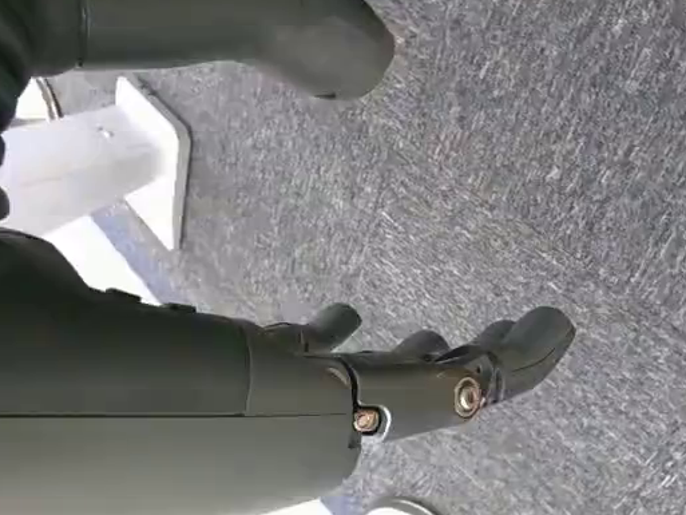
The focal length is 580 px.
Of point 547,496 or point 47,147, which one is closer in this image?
point 547,496

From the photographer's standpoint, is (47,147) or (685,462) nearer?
(685,462)

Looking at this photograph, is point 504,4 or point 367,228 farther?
point 367,228

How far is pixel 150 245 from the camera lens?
1.365 m

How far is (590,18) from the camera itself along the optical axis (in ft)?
1.704

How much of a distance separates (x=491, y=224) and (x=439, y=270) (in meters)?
0.111

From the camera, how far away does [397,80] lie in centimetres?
71.9

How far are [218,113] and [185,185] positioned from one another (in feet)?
0.659

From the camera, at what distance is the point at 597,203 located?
0.563 meters

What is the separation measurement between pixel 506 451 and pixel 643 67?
1.650ft

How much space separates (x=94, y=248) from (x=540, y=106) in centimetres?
127.8

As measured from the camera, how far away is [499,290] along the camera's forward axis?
0.685 metres

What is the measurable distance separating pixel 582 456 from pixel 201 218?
2.684ft

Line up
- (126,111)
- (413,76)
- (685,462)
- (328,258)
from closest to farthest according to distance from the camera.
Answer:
(685,462) → (413,76) → (328,258) → (126,111)

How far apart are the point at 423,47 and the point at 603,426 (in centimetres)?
48.7

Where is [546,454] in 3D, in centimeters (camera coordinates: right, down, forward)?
(25.5, 24.7, 69.6)

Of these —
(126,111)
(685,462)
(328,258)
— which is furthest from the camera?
(126,111)

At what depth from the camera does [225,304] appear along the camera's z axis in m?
1.191

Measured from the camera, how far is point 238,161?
40.50 inches

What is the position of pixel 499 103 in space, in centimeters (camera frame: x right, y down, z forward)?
(17.1, -16.8, 61.7)

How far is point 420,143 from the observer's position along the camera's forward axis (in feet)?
2.352

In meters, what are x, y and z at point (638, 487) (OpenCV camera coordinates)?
(0.333, 0.261, 0.611)

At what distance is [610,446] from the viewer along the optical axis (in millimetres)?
626
